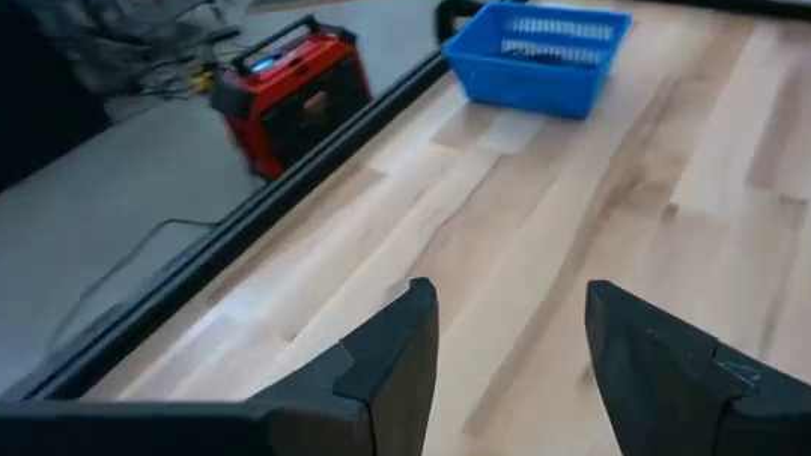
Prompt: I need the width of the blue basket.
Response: 154mm.

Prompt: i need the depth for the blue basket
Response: 532mm.

